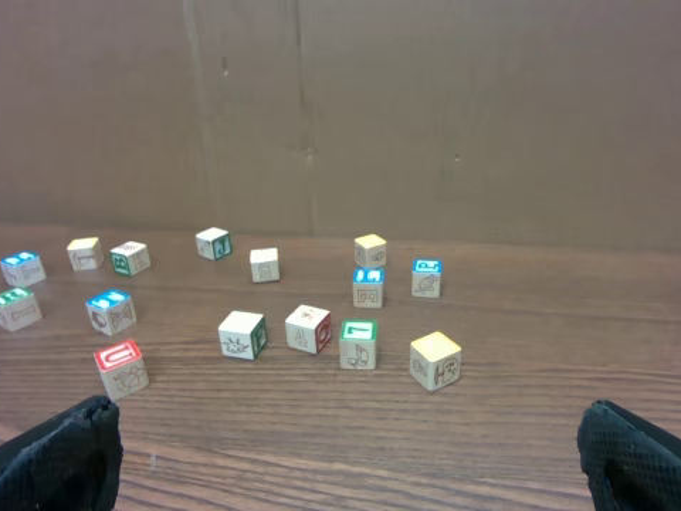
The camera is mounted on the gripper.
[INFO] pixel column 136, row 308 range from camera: 498 mm.
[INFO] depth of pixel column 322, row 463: 307 mm.
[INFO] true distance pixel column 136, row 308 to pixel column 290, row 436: 258 mm.
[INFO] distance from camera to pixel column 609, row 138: 525 mm.
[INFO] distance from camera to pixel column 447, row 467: 298 mm.
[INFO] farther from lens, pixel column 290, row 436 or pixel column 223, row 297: Pixel column 223, row 297.
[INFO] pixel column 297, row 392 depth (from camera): 369 mm.
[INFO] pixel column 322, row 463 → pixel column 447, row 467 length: 82 mm.
